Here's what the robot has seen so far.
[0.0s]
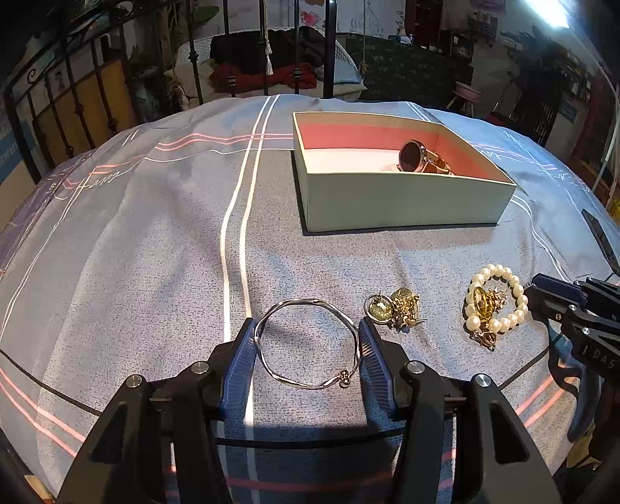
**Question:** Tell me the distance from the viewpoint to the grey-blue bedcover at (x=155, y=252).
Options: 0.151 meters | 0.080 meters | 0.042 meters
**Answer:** 0.151 meters

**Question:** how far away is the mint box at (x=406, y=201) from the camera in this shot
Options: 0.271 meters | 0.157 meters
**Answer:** 0.157 meters

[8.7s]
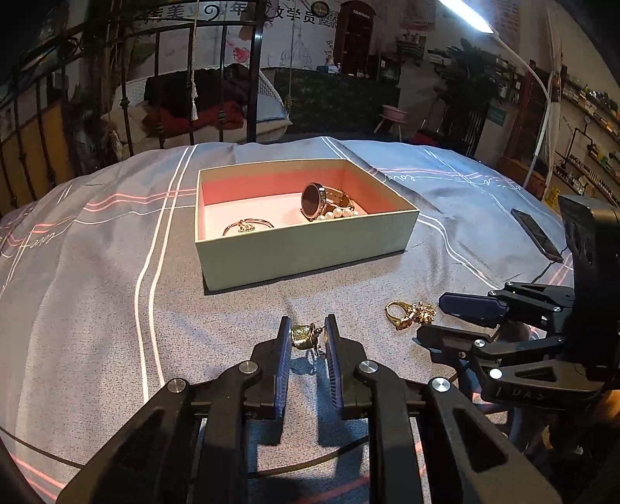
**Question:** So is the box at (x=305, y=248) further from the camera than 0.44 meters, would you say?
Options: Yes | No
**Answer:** No

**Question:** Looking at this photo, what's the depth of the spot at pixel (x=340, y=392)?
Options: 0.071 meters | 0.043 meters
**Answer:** 0.071 meters

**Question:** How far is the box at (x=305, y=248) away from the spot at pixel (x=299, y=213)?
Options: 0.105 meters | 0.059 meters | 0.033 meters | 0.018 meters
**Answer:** 0.105 meters

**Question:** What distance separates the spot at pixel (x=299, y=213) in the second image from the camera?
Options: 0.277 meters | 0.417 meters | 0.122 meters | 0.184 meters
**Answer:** 0.277 meters

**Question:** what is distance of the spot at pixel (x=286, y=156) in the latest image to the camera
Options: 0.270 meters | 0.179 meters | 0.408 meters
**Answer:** 0.408 meters

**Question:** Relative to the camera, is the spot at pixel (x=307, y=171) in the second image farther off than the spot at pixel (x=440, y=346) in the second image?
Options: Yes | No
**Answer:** Yes

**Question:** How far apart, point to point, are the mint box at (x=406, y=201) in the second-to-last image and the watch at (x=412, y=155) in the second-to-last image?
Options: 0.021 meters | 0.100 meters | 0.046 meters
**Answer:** 0.100 meters

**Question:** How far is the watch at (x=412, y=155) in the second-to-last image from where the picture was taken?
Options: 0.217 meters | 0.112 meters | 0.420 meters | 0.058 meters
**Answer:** 0.217 meters

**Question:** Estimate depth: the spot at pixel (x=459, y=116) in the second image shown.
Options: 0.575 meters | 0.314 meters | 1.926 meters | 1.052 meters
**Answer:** 1.926 meters

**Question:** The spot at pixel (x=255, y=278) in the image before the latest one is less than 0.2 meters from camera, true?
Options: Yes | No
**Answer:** Yes

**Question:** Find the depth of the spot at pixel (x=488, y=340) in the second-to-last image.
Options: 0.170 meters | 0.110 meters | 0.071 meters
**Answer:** 0.110 meters

